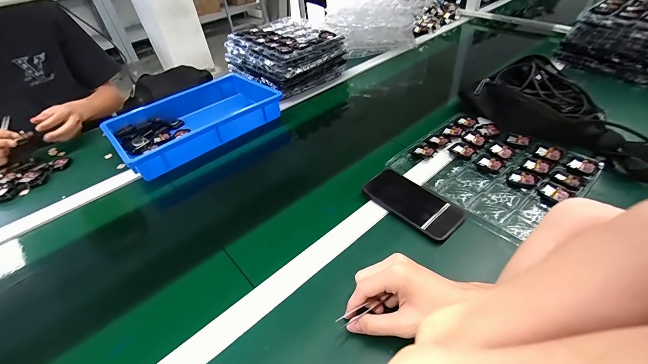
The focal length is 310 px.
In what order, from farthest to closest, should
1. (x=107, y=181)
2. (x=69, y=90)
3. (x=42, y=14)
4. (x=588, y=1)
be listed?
(x=588, y=1) → (x=69, y=90) → (x=42, y=14) → (x=107, y=181)

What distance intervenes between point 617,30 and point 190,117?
106.8 cm

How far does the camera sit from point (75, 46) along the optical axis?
908 mm

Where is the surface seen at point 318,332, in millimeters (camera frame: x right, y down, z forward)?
(-8, 190, 387)

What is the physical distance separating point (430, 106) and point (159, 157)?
102.9 centimetres

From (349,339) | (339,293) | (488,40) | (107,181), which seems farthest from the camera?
(488,40)

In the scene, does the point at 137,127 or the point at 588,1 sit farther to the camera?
the point at 588,1

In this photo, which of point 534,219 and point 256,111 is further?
point 256,111

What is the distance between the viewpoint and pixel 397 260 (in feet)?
1.162

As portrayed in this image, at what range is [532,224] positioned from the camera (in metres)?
0.468

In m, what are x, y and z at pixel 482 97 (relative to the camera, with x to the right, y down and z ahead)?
(0.343, -0.182, 0.661)

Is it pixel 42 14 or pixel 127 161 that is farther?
pixel 42 14

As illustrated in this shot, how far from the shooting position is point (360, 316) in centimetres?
35.7

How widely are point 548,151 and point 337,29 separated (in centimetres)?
66.6

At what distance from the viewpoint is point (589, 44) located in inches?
30.43

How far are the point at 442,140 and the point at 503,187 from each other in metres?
0.156

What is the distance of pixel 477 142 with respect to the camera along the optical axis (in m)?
0.611

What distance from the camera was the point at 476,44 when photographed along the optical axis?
1418mm

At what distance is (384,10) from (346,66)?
0.270m

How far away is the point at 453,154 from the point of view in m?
0.596

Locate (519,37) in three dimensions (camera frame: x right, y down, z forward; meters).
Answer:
(0.728, -0.536, 1.140)

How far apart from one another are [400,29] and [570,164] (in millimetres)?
635

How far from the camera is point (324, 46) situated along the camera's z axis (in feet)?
2.788
